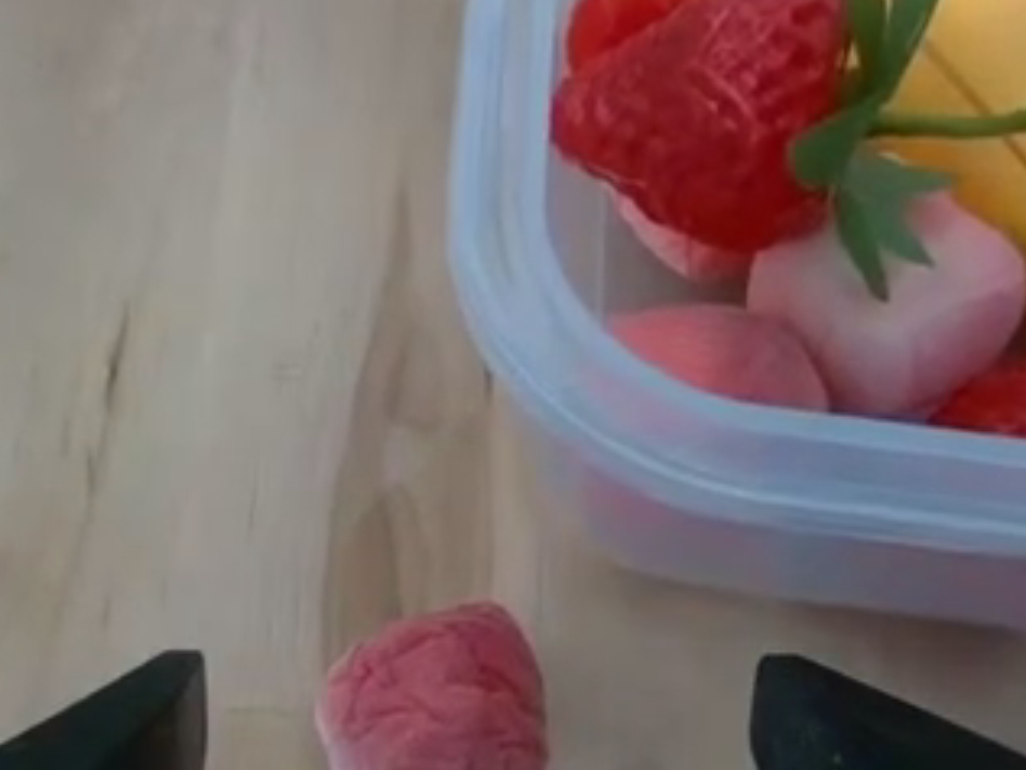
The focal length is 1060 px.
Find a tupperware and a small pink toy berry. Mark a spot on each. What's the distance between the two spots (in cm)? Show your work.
Tupperware: pixel (868, 514), depth ≈ 8.1 cm
Small pink toy berry: pixel (433, 693), depth ≈ 11.8 cm
Difference across the image ≈ 3.8 cm
Depth difference = 11.8 − 8.1 = 3.7 cm
Distance = √(difference across the image² + depth difference²) = √(3.8² + 3.7²) = 5.3 cm
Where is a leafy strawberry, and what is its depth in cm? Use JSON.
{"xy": [715, 115], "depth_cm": 11.3}
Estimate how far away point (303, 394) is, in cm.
15.7
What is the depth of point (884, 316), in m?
0.129
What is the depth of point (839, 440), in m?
0.080
